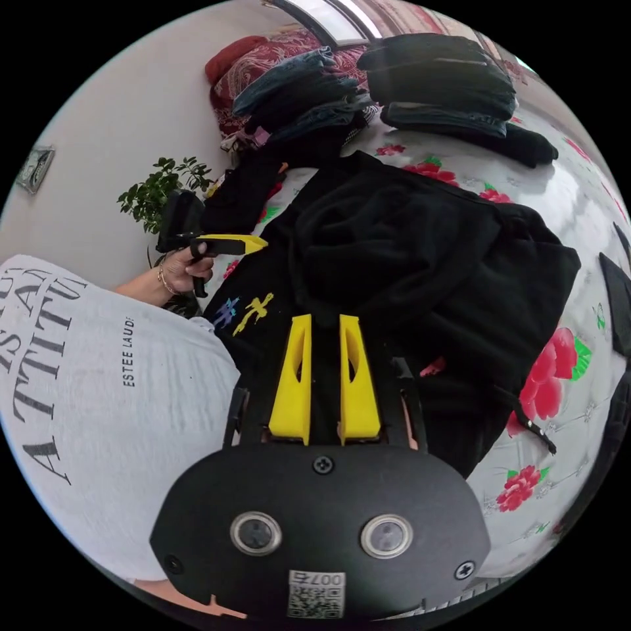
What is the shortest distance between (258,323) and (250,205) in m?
0.43

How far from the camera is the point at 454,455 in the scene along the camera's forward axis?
159 mm

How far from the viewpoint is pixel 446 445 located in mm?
170

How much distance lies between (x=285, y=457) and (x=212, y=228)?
0.71 meters

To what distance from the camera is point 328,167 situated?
44.2cm

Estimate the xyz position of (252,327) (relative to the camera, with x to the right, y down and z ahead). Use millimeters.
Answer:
(-131, 12, 374)

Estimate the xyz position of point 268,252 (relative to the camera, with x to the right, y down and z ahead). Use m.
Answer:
(-0.117, -0.174, 0.435)

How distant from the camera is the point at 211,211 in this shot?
1.776 feet

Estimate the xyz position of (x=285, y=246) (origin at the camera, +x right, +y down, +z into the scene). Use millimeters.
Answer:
(-70, -177, 410)

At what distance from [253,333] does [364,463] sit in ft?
1.16

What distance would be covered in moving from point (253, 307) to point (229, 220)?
37.2cm

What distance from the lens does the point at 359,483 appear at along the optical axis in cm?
3.8

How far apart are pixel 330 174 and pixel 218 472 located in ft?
1.99

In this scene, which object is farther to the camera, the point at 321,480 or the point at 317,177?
the point at 317,177

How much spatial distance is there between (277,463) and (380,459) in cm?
3.1

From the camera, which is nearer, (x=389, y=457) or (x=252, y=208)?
(x=389, y=457)

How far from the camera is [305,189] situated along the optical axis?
434mm

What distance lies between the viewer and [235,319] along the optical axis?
406mm

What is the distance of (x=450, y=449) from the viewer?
0.541 ft

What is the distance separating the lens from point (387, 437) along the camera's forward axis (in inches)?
2.20
